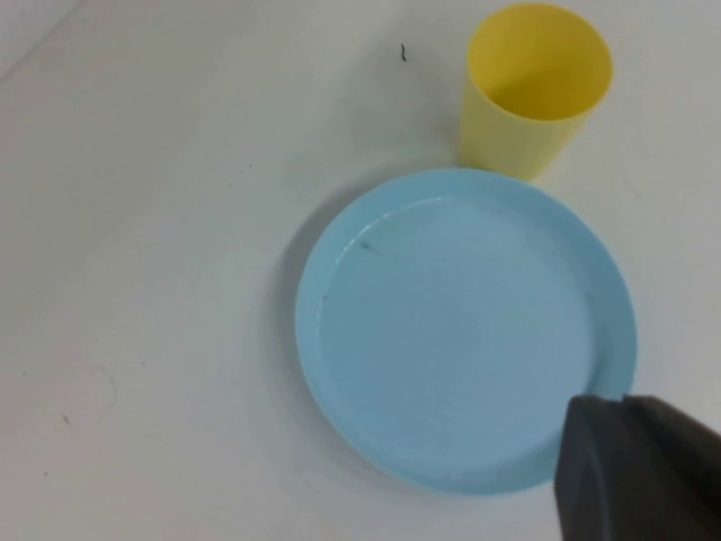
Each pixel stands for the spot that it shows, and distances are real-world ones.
### how far pixel (163, 29) from pixel (124, 337)
Answer in a sentence.
That's roughly 9.4 in.

### how far away is pixel (212, 508) from the camera in this shot
Tell me briefly.
About 14.4 in from the camera.

### Where in the image do you see a plate, and how far from the camera (in inches)? Write 'null' for anything that's not in the picture.
(462, 328), 15.8 in

